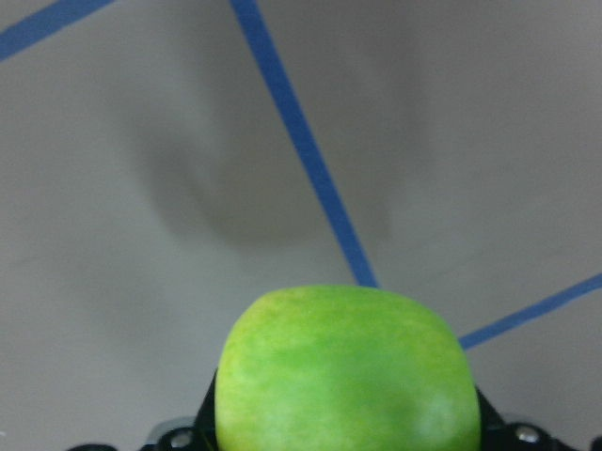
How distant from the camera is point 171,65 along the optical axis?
7.42 inches

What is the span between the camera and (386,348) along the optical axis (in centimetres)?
13.5

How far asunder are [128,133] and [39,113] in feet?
0.12

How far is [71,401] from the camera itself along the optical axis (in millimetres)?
243

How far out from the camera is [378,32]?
191 millimetres

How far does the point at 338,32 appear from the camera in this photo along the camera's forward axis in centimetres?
19.0

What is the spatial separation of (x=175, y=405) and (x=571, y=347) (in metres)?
0.23

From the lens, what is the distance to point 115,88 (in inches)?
7.49

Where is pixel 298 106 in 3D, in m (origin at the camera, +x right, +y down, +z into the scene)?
(-0.005, -0.054, 0.199)

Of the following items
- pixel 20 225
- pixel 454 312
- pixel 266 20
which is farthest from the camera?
pixel 454 312

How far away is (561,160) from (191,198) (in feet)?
0.60

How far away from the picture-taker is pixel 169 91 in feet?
0.63

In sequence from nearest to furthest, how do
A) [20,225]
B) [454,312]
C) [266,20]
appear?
[266,20] < [20,225] < [454,312]

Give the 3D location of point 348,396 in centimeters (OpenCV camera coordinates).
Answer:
(1.2, 4.9, 12.8)

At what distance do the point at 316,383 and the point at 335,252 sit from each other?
10.2 centimetres

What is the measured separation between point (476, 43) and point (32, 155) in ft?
0.67

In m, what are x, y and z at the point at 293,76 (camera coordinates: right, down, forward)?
(-0.007, -0.066, 0.194)

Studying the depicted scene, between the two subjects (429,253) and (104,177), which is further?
(429,253)

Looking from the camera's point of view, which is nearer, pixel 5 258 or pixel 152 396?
pixel 5 258

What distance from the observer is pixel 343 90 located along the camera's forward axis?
0.20m

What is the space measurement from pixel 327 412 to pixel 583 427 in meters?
0.25

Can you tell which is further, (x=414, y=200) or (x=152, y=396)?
(x=152, y=396)

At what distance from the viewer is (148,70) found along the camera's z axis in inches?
7.43
